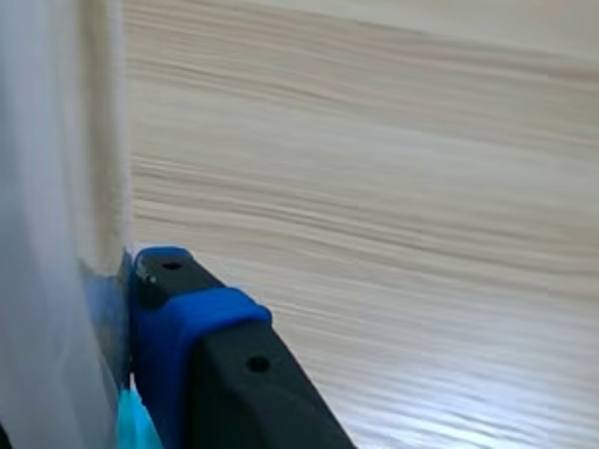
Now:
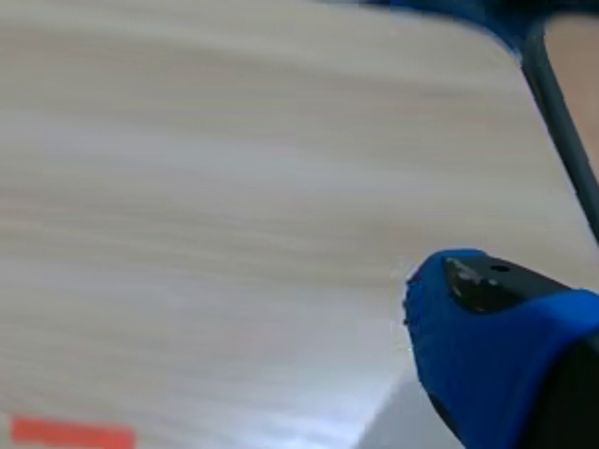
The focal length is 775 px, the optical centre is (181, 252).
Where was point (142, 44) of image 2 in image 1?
[341, 21]
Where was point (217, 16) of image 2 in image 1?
out of view
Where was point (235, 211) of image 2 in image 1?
[449, 206]
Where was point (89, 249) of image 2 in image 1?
[298, 241]
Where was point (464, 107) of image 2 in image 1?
out of view
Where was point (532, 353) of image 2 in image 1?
on the gripper
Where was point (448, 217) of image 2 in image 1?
out of view
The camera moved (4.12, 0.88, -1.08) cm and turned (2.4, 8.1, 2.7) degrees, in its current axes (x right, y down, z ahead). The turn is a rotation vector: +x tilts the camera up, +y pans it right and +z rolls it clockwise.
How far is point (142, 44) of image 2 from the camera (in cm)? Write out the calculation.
In image 1: (341, 21)
Lens distortion: small
Without the rotation = (341, 21) rotated by (-2.4, -8.1, -2.7) degrees = (218, 55)
Shift in x = 218 - 142 = 76 px
Pixels from centre = 218 - 181 = 37 px
Depth = (focal length × move right - pixels from centre × move ahead) / shift = (775 × 4.12 - 37 × (-1.08)) / 76 = (3193 - (-39.96)) / 76 = 3232.96 / 76 = 42.5 cm
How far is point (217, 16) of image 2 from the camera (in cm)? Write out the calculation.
In image 1: out of view, so can't triangulate
Depth ≈ 44.6 cm
